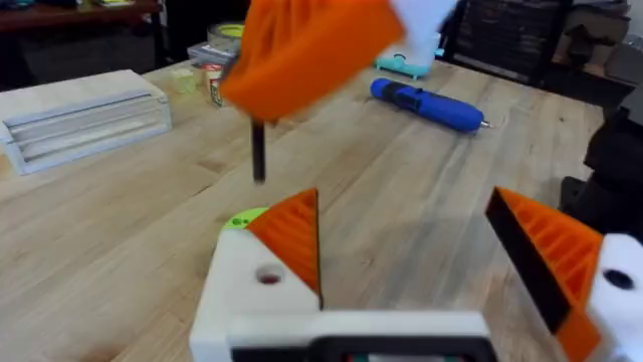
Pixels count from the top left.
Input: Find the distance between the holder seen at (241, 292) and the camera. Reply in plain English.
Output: From the viewpoint of this photo, the holder seen at (241, 292) is 4.2 inches away.
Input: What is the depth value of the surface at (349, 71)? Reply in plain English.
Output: The distance between the lens and the surface at (349, 71) is 3.6 inches.
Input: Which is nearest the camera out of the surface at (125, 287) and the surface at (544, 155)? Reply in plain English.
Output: In the depth comparison of the surface at (125, 287) and the surface at (544, 155), the closer one is the surface at (125, 287).
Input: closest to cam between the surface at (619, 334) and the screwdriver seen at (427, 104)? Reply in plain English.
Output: The surface at (619, 334) and the screwdriver seen at (427, 104) differ in depth, and the closer of them is the surface at (619, 334).
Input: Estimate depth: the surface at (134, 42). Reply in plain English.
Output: The depth of the surface at (134, 42) is 121.9 inches.
